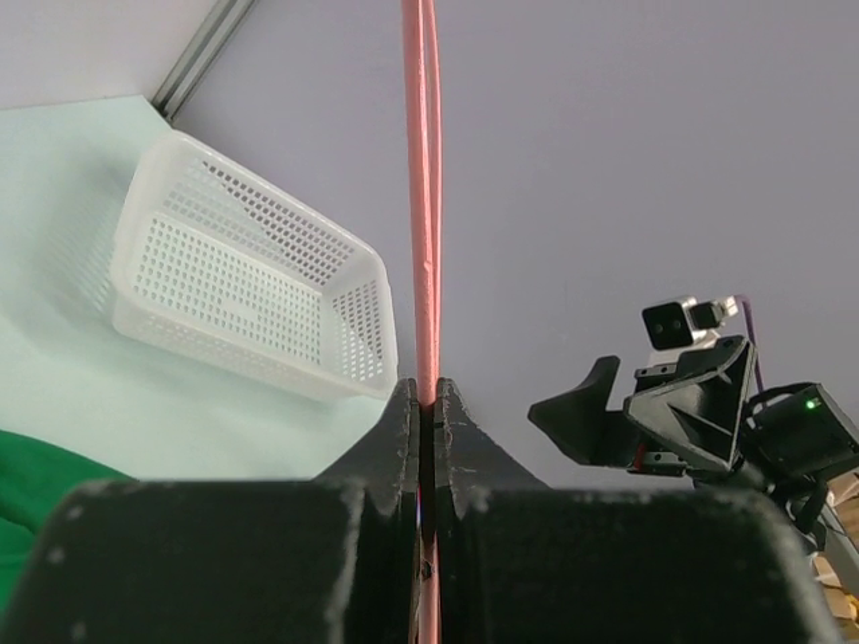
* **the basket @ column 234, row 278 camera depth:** 69 centimeters
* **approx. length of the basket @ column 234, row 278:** 36 centimeters
